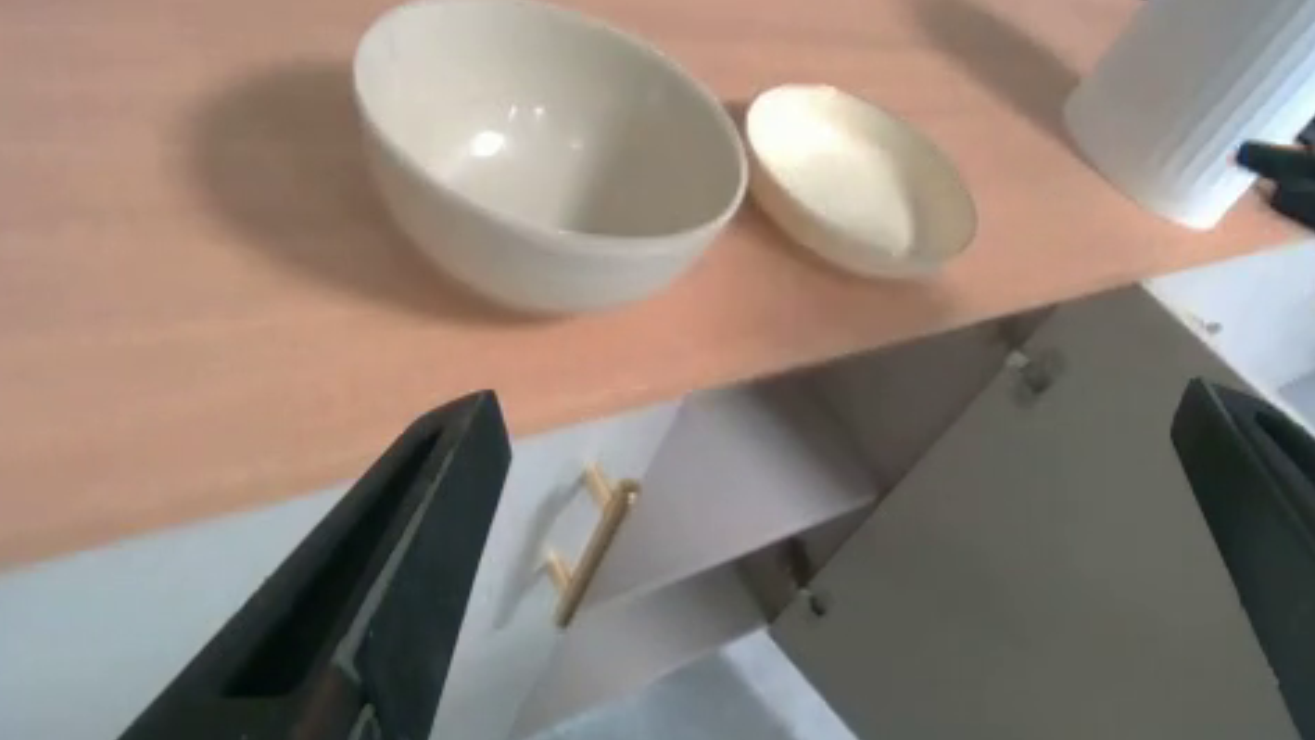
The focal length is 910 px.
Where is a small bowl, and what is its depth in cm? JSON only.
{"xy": [857, 185], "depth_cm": 51.7}
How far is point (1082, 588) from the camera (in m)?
0.775
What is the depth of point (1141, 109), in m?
0.649
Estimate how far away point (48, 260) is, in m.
0.266
